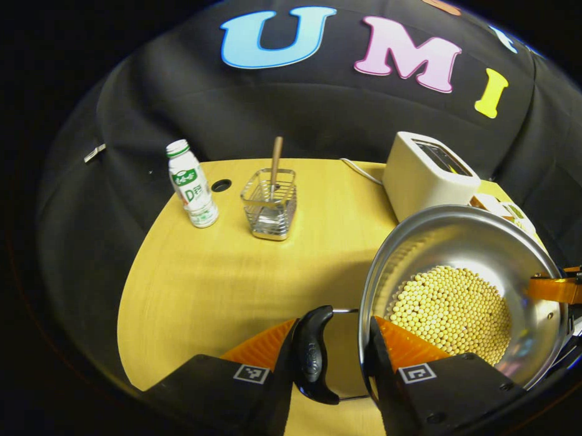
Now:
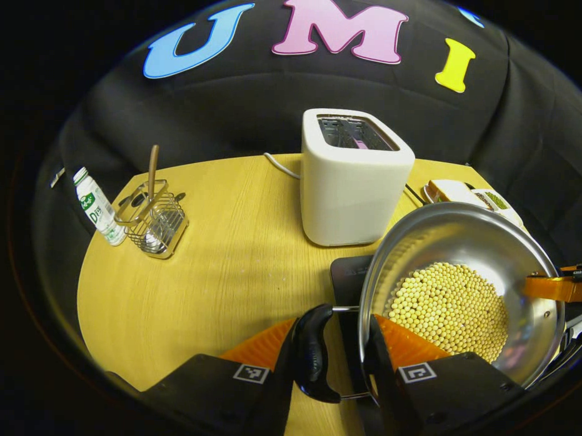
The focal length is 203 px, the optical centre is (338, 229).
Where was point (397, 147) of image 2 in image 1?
[470, 173]
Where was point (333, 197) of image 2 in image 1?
[437, 201]
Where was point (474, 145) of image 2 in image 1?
[499, 163]
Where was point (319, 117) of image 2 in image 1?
[414, 141]
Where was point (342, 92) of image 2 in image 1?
[406, 113]
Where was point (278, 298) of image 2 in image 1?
hidden
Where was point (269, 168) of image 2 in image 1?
[351, 172]
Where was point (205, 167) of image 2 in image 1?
[289, 163]
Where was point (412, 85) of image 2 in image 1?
[457, 111]
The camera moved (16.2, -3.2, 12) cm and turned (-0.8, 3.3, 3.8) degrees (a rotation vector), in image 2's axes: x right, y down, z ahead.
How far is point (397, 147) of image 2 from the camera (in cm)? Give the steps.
Same point in image 1: (470, 173)
Lens distortion: too large to triangulate
Depth ≈ 20.7 cm
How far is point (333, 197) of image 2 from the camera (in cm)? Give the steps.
Same point in image 1: (437, 201)
Lens distortion: too large to triangulate
Depth ≈ 22.1 cm
